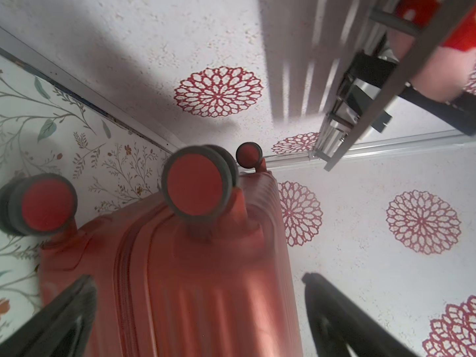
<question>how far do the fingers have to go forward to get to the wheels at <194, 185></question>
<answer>69 millimetres.</answer>
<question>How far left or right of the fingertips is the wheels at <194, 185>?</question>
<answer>Left by 9 millimetres.</answer>
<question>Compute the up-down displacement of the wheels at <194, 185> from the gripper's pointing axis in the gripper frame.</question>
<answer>Up by 2 millimetres.</answer>
